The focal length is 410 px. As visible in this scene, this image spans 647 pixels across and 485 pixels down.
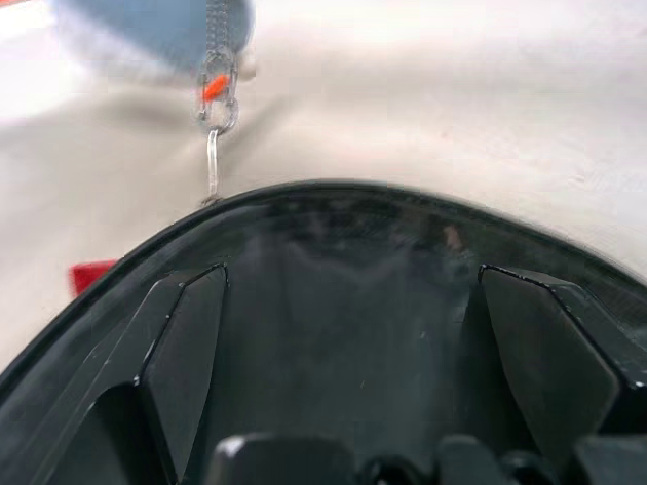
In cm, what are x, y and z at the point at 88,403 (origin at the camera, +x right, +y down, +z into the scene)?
(-3.2, 2.2, 5.5)

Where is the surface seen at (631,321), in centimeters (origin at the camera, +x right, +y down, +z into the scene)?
(7.1, 1.8, 9.3)

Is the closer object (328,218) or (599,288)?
(599,288)

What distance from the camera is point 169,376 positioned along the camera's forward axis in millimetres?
64

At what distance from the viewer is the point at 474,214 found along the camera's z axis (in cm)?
11.9

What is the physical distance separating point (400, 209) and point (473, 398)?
0.190ft

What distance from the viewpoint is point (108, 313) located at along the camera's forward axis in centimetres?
10.6

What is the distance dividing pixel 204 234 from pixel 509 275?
0.284 feet

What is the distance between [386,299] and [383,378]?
21 millimetres

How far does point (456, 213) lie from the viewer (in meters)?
0.121

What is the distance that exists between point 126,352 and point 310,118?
0.153 m

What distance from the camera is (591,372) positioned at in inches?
2.47

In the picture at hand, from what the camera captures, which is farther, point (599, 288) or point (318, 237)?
point (318, 237)

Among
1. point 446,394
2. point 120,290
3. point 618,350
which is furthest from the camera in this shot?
point 120,290

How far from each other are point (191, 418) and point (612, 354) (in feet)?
0.229

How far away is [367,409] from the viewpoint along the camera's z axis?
90 mm

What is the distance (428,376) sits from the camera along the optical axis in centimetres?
9.4

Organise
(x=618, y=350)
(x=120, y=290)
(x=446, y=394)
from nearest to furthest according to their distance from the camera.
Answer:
(x=618, y=350), (x=446, y=394), (x=120, y=290)

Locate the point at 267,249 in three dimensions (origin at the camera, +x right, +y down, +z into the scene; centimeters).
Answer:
(-1.7, 0.2, 12.1)

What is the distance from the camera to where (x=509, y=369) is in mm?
86

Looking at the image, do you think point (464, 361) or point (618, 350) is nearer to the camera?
point (618, 350)

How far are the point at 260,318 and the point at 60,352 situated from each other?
0.163 ft

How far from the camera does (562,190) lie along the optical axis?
0.145 m
